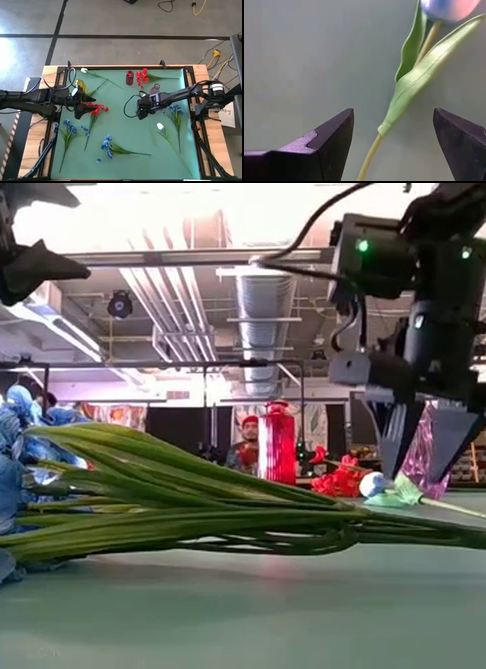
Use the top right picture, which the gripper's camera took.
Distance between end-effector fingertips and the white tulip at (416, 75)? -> 3.1 centimeters
